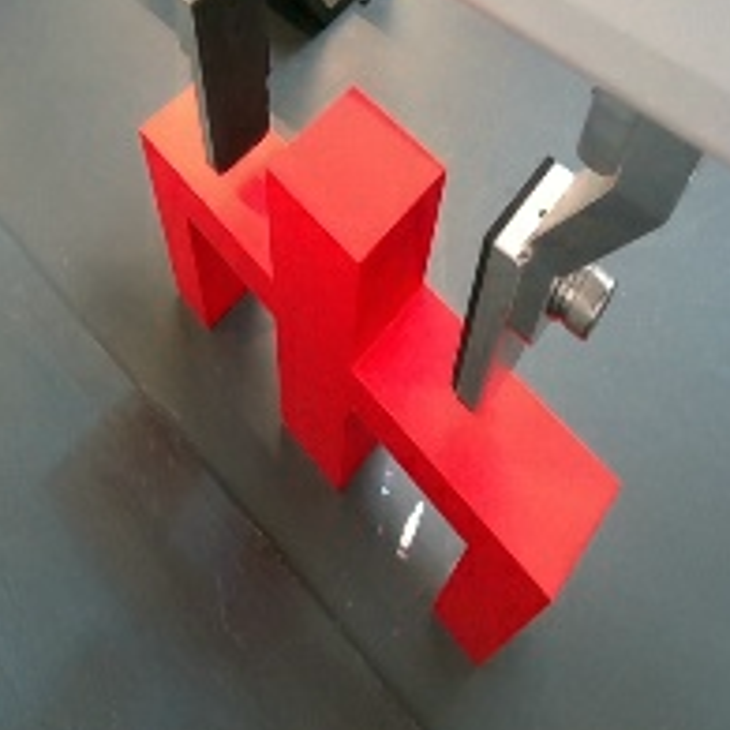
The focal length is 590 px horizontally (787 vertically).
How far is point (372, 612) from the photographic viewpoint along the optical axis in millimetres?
198

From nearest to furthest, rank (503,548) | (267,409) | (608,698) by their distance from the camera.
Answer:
(503,548) < (608,698) < (267,409)

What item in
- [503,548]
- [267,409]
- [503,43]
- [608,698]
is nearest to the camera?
[503,548]

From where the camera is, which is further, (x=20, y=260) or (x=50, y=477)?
(x=20, y=260)

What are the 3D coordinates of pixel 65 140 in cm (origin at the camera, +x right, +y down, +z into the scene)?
(-14.4, -8.1, 26.8)

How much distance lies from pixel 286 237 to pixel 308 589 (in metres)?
0.097

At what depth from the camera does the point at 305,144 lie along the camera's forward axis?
138 millimetres

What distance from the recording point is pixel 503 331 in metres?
0.131

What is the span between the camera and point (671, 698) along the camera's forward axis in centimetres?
19.5

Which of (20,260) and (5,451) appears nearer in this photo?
(5,451)

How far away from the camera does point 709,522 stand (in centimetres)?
22.0

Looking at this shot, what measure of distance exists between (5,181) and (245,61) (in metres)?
0.163

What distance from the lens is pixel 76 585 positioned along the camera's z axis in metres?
0.188

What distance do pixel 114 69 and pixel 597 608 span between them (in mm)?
284

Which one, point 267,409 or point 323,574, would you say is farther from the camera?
point 267,409

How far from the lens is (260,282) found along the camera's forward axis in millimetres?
171

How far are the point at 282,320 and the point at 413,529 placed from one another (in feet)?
0.257

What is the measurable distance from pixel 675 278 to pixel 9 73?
32.7 cm

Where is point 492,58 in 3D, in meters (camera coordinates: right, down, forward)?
(0.066, -0.120, 0.309)

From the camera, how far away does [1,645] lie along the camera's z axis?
0.179m

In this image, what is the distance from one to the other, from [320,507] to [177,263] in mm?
89

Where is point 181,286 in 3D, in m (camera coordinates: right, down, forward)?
(-0.075, -0.024, 0.232)

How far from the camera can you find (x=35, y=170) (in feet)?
0.852
